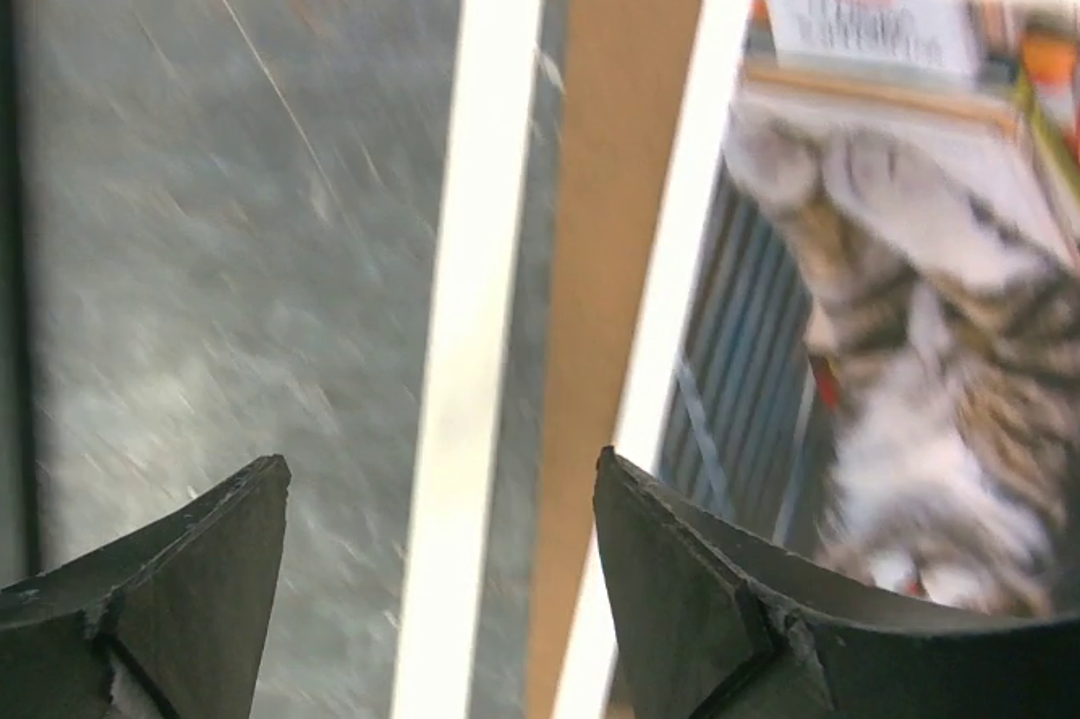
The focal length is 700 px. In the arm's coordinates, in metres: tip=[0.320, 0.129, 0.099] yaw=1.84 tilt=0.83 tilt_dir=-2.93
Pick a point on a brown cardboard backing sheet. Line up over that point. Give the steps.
Brown cardboard backing sheet: at (629, 44)
Where the gripper would land: (427, 425)
Error right in the image ≈ 0.068 m
Error up in the image ≈ 0.127 m
Image right, in the arm's axes = (cos(yaw), sin(yaw)) = (cos(1.84), sin(1.84)) = (-0.266, 0.964)
Image up, in the arm's axes = (-sin(yaw), cos(yaw)) = (-0.964, -0.266)
Move = error right × image right + error up × image up = 0.068 × (-0.266, 0.964) + 0.127 × (-0.964, -0.266) = (-0.141, 0.032) m
New position = tip + move = (0.320, 0.129) + (-0.141, 0.032) = (0.179, 0.161) m
Distance to move = √((-0.141)² + 0.032²) = 0.145 m
Already lined up (within 0.02 m)? 0.145 ≥ 0.02, so no
